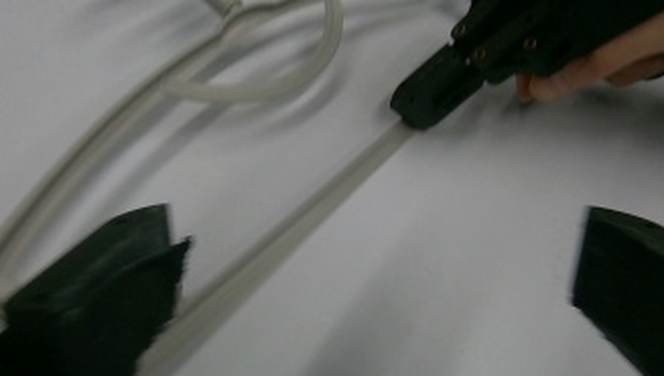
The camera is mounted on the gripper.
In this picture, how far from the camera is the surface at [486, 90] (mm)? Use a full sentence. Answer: From the viewpoint of this photo, the surface at [486, 90] is 273 millimeters away.
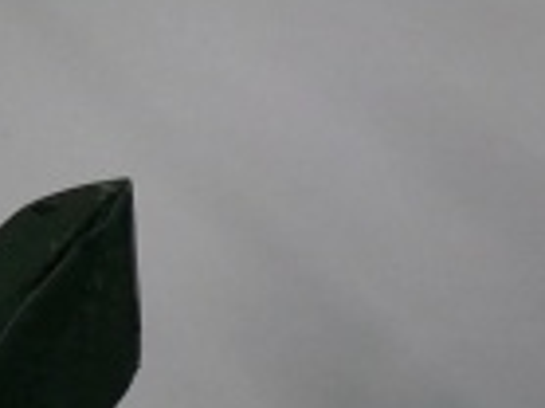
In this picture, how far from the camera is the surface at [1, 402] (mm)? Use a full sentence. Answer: From the viewpoint of this photo, the surface at [1, 402] is 67 millimeters away.
